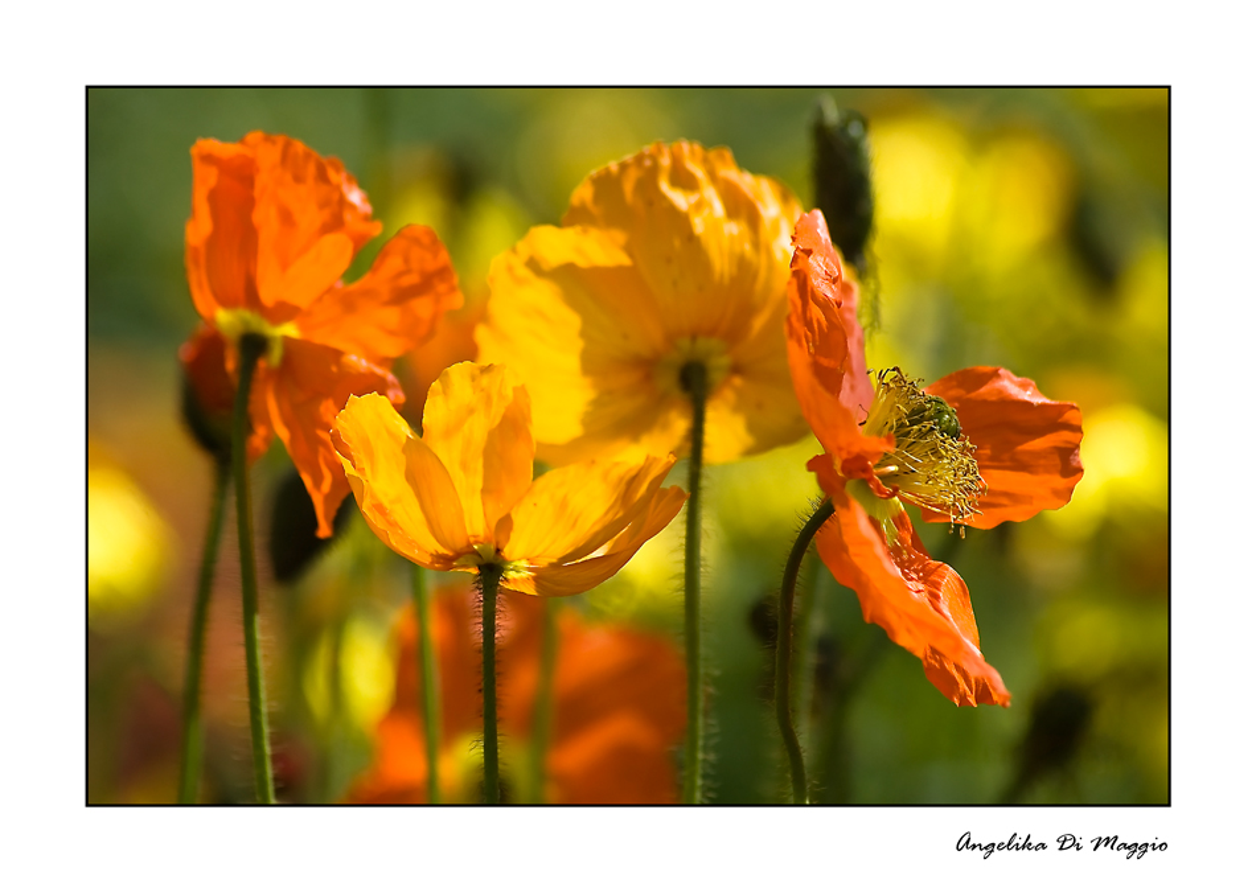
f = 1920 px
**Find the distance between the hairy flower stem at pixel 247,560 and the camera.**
about 322 millimetres

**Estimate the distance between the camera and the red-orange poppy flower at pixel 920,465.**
about 330 millimetres

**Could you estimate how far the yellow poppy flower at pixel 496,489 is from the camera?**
about 305 millimetres

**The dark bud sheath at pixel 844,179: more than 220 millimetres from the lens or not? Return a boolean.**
true

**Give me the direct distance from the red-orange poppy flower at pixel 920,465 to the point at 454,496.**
about 83 millimetres

